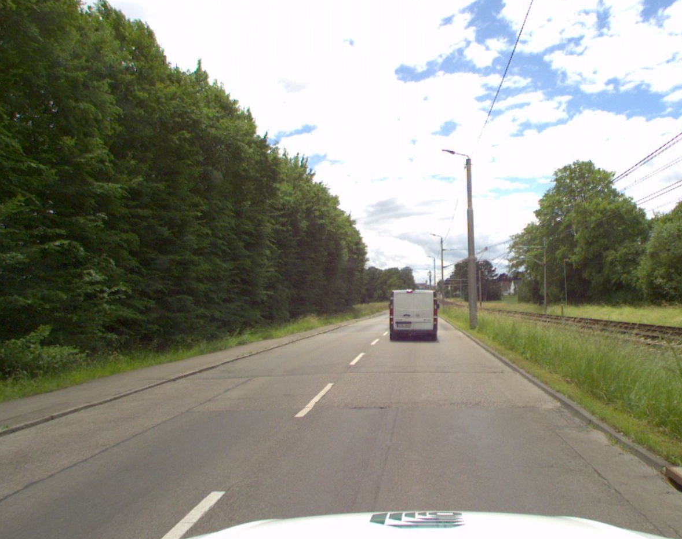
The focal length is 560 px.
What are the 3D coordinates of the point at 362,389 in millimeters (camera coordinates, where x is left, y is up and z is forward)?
(-424, -2104, 9862)

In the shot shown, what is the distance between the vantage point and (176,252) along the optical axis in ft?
74.1

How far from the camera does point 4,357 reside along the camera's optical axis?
521 inches

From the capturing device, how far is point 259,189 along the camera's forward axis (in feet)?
104

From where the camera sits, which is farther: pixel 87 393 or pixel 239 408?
pixel 87 393

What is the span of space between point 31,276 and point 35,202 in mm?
2000

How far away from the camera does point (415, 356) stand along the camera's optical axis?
1517 cm

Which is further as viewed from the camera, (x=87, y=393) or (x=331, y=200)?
(x=331, y=200)

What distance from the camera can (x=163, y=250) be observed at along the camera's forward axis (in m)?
23.0

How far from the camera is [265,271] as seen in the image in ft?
109

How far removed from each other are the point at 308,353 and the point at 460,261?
153ft

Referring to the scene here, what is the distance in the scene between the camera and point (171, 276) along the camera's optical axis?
22274mm

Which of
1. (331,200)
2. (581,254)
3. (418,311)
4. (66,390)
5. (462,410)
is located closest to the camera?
(462,410)

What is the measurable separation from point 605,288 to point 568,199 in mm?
14774

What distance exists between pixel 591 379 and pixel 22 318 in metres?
13.1

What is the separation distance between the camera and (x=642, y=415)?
6.29 metres

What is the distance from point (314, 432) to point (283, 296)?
33.5 m

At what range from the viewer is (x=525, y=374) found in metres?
10.8

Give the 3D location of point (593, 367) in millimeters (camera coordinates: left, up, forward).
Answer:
(-4047, -1533, 8471)

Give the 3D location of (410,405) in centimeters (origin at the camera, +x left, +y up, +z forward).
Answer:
(-106, -198, 810)

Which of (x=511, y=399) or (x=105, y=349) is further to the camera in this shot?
(x=105, y=349)

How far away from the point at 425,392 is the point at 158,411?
4.15 metres

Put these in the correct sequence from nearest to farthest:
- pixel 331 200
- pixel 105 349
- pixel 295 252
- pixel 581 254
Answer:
pixel 105 349 < pixel 295 252 < pixel 331 200 < pixel 581 254
